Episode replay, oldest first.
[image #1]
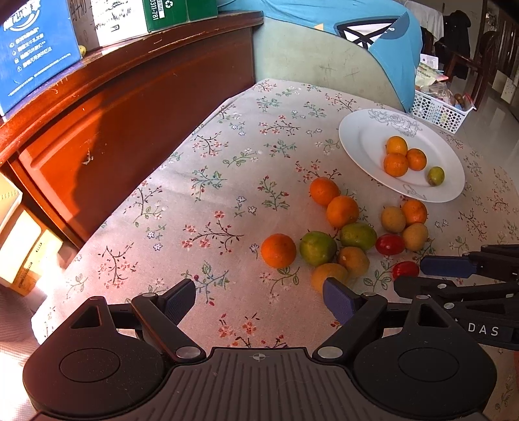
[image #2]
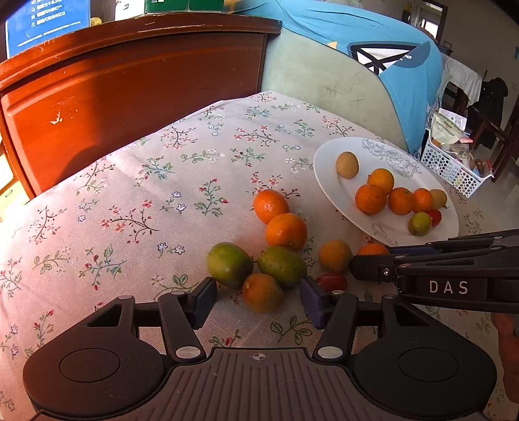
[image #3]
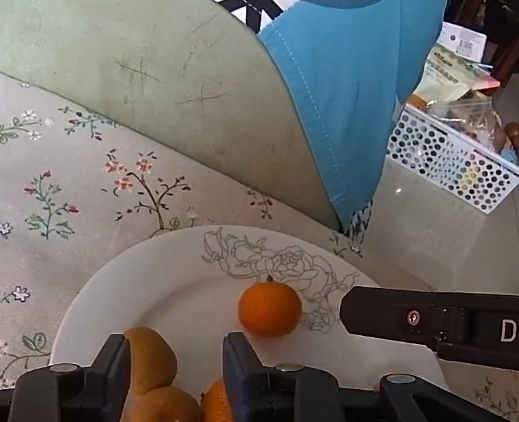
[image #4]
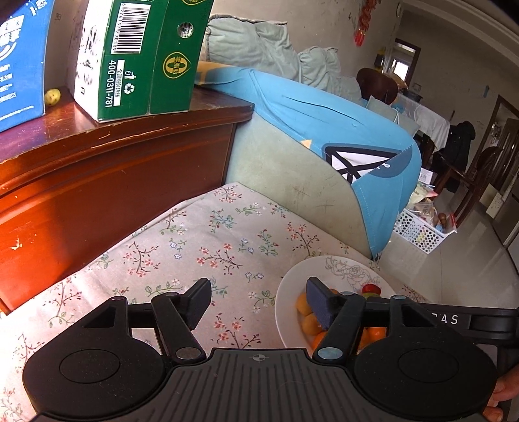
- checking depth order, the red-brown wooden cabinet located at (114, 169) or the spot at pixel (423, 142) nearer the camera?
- the red-brown wooden cabinet located at (114, 169)
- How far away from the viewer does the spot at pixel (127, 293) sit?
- 24cm
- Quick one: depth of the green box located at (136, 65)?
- 17cm
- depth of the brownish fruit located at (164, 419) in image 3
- 18cm
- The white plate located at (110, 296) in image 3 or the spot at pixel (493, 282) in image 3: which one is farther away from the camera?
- the spot at pixel (493, 282) in image 3
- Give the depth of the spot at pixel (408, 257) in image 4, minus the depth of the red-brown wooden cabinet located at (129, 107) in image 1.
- 82cm
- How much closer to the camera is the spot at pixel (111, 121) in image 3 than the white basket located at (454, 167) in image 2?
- 55cm
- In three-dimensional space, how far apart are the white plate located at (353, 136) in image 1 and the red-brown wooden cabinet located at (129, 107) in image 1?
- 29cm
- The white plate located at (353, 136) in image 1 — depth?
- 31cm
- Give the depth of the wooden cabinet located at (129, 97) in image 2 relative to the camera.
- 25cm
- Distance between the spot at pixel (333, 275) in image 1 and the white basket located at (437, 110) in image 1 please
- 129cm
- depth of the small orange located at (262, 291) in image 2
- 15cm
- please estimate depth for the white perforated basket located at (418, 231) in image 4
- 107cm
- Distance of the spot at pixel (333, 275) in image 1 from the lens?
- 18cm
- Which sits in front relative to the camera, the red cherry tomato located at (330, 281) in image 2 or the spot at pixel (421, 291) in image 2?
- the spot at pixel (421, 291) in image 2
